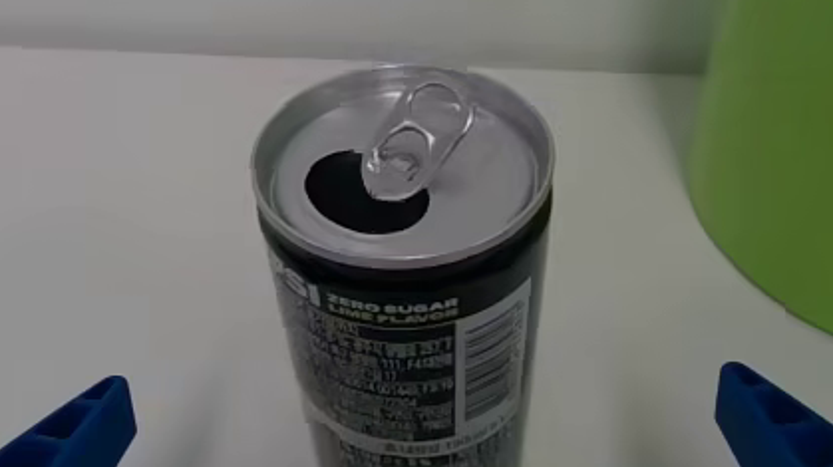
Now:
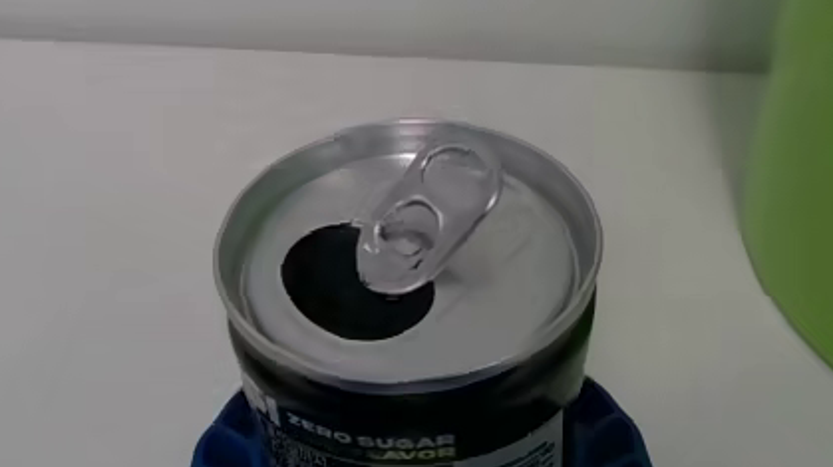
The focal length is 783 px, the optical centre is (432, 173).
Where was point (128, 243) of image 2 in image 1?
[142, 224]
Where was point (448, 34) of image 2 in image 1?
[424, 44]
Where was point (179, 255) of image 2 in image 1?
[194, 233]
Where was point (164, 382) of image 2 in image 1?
[194, 339]
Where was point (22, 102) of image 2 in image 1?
[18, 103]
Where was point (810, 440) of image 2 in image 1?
[765, 361]
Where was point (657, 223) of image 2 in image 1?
[622, 198]
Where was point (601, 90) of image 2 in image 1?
[564, 91]
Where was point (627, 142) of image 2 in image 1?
[590, 133]
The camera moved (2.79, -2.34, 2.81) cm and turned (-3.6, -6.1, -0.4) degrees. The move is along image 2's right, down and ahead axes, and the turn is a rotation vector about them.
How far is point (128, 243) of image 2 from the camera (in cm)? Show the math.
In image 1: (142, 224)
Lens distortion: small
With the camera's turn undone = (142, 224) rotated by (3.6, 6.1, 0.4) degrees = (234, 172)
Shift in x = 234 - 128 = 106 px
Pixels from centre = 234 - 432 = -198 px
Depth = (focal length * move right - pixels from centre * move ahead) / shift = (783 * 2.79 - (-198) * 2.81) / 106 = (2184.57 - (-556.38)) / 106 = 2740.95 / 106 = 25.9 cm
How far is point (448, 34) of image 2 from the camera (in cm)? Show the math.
In image 1: (424, 44)
Lens distortion: small
With the camera's turn undone = (424, 44) rotated by (3.6, 6.1, 0.4) degrees = (509, -8)
Shift in x = 509 - 448 = 61 px
Pixels from centre = 509 - 432 = 77 px
Depth = (focal length * move right - pixels from centre * move ahead) / shift = (783 * 2.79 - 77 * 2.81) / 61 = (2184.57 - 216.37) / 61 = 1968.2 / 61 = 32.3 cm
